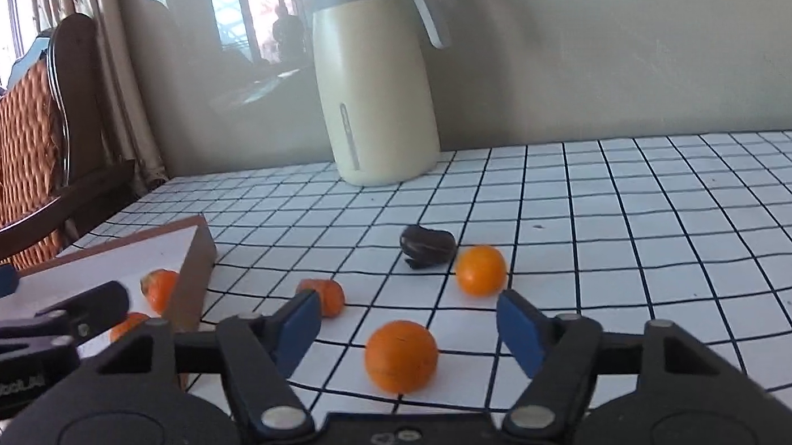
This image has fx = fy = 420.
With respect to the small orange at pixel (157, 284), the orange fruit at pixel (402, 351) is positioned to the right in the frame.
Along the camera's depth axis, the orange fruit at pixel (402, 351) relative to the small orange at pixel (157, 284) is closer.
